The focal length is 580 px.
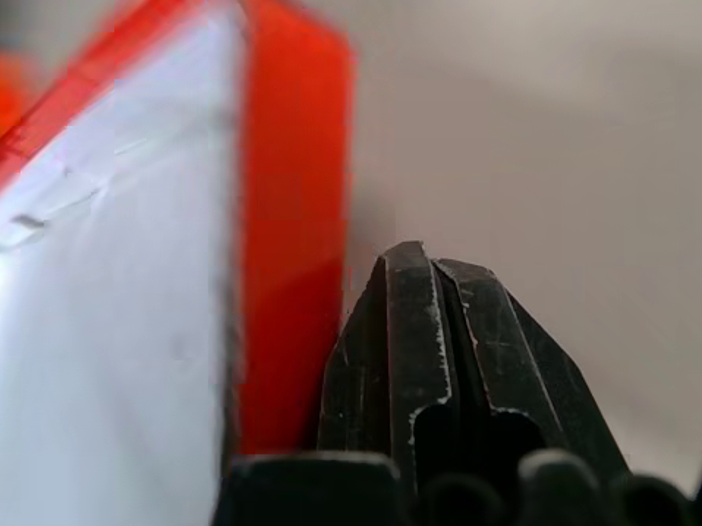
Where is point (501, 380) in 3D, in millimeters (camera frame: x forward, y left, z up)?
(64, -17, -13)

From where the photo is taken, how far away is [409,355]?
0.065 meters

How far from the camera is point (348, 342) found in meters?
0.072

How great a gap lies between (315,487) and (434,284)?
0.099ft

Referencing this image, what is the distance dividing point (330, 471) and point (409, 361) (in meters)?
0.015

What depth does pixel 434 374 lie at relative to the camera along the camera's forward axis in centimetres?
6.3

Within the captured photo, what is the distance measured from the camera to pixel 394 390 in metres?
0.062

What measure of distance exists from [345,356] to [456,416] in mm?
15

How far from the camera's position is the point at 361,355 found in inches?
2.74

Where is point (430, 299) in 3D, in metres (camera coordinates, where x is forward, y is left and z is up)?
(0.072, -0.010, -0.005)

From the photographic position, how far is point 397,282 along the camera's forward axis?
7.5 cm

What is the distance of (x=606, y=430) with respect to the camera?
2.40 inches

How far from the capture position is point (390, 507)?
0.055 m

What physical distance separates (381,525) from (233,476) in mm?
15

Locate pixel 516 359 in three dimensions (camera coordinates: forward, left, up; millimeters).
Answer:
(66, -19, -11)

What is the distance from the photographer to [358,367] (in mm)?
68
